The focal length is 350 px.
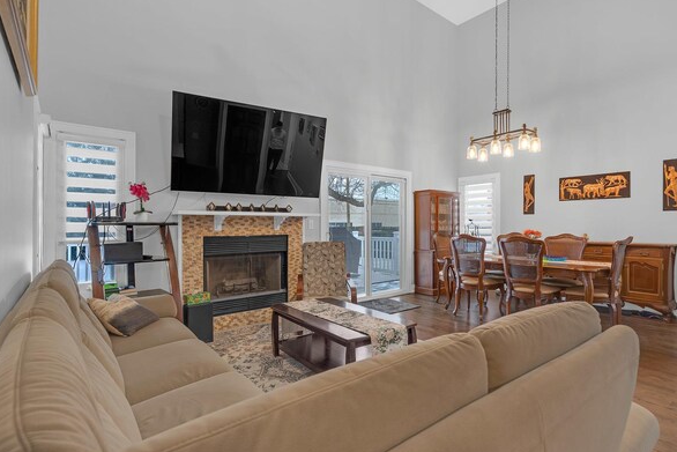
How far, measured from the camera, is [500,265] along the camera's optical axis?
14.6ft

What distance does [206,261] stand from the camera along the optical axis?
3.96 meters

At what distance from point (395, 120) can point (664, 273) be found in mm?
4065

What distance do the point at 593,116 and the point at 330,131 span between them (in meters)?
3.80

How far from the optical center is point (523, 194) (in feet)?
18.9

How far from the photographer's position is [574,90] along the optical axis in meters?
5.23

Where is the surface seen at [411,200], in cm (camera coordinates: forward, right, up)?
(600, 125, 43)

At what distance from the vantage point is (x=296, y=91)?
4.68m

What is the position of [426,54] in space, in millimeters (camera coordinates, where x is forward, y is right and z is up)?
(6219, 1572, 3037)

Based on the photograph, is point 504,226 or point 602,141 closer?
point 602,141

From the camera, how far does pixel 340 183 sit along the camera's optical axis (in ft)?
17.1

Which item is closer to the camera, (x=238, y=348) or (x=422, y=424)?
(x=422, y=424)

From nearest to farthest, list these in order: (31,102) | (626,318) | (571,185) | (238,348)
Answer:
(31,102)
(238,348)
(626,318)
(571,185)

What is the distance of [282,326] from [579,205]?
4580mm

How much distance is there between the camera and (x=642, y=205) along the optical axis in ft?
15.0

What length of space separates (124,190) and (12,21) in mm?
2494

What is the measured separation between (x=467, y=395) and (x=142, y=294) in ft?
10.4

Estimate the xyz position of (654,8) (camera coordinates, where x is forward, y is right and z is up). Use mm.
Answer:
(4522, 4133, 2841)

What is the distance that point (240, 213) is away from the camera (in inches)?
156

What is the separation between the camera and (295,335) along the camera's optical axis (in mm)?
3623

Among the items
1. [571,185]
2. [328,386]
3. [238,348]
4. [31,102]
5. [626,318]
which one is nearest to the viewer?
[328,386]

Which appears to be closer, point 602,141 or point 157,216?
point 157,216

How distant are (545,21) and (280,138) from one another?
4.79 m
